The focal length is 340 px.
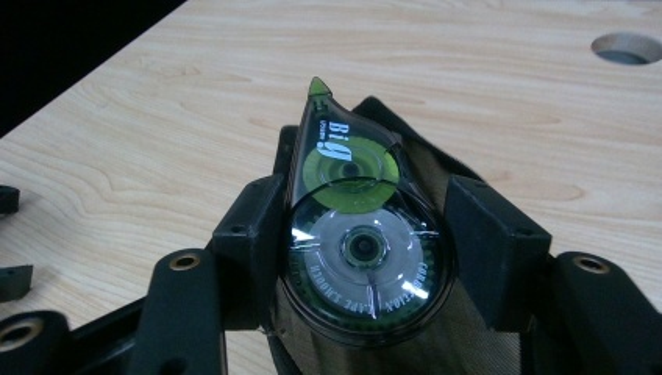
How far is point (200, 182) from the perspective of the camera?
267 millimetres

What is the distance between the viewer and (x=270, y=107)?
31.2cm

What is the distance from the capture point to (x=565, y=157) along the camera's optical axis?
22.4 centimetres

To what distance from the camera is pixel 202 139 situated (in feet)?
0.980

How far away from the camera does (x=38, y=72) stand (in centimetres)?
53.7

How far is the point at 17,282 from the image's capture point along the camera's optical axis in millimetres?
216

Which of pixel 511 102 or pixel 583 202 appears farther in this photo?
pixel 511 102

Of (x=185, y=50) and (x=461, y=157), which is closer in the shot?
(x=461, y=157)

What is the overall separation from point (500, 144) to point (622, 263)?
100 millimetres

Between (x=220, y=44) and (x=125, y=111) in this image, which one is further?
(x=220, y=44)

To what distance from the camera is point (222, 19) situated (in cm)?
45.1

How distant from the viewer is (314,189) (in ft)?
0.283

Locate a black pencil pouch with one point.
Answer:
(422, 167)

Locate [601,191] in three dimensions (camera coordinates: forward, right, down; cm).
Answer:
(20.4, 16.6, 0.2)

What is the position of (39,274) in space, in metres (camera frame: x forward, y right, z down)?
(0.239, -0.206, 0.061)

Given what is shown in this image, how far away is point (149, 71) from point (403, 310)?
1.405 ft

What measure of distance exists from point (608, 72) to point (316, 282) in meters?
0.313

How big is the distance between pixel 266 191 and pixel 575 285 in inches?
2.75
